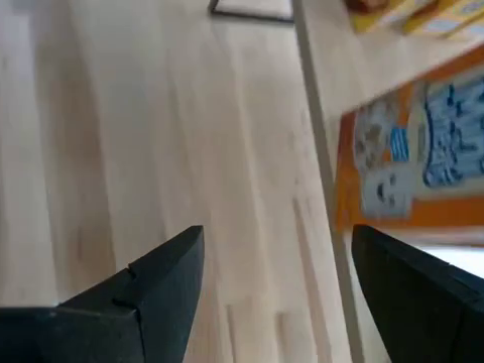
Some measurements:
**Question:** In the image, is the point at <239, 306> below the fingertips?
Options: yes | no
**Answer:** yes

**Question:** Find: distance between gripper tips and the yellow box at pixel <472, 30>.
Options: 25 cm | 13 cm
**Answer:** 25 cm

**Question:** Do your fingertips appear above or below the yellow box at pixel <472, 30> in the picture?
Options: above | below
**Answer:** below

